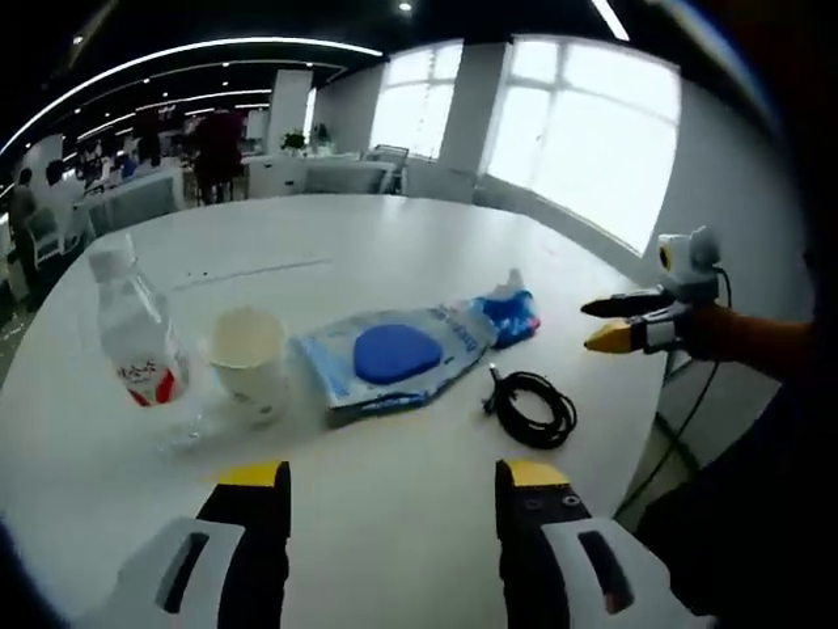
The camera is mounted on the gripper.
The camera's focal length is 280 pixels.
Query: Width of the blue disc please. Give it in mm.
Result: 95
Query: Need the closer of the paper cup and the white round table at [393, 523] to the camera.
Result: white round table
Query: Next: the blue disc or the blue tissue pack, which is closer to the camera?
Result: blue disc
